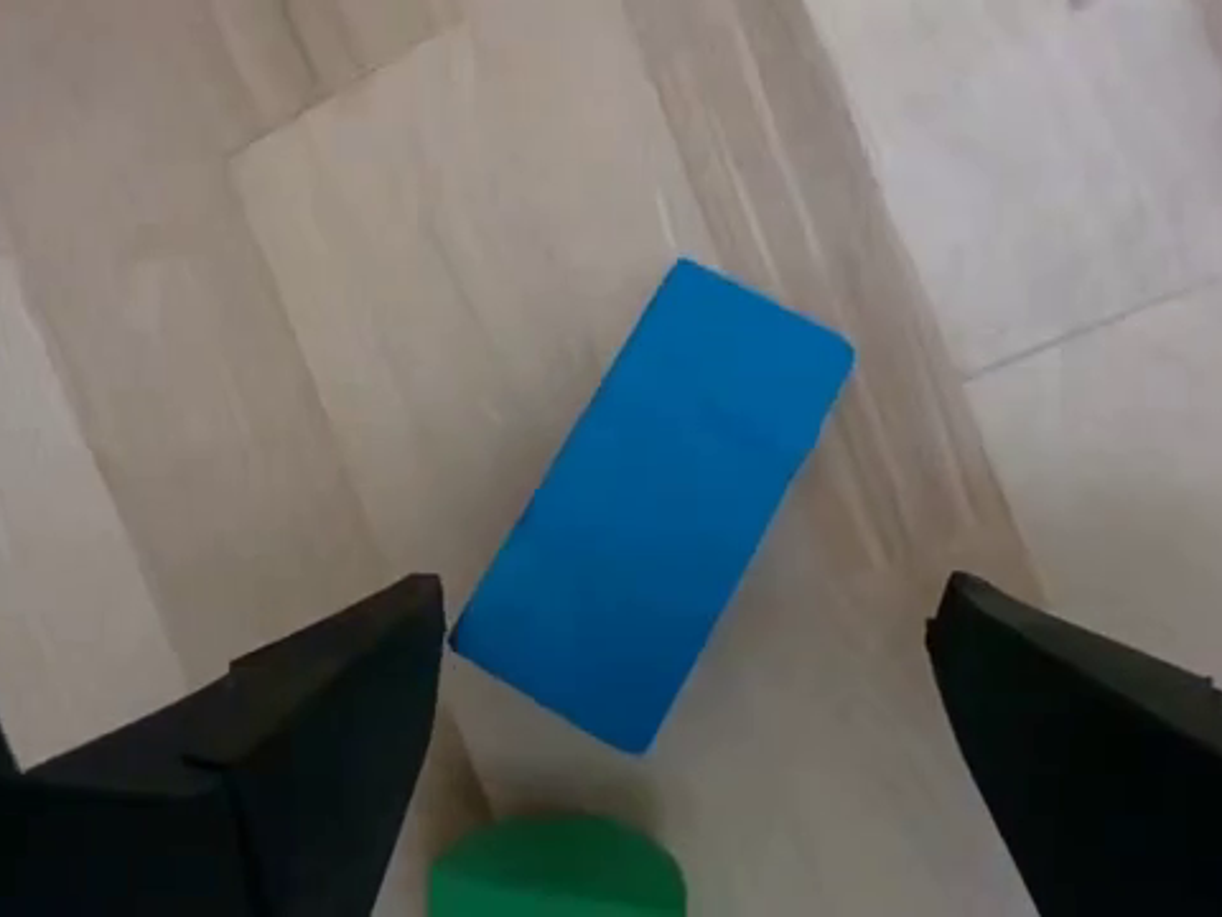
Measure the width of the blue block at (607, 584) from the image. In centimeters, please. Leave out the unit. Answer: 2.9
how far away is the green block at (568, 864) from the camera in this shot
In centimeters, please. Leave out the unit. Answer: 11.7
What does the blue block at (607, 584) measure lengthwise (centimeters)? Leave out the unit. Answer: 6.1
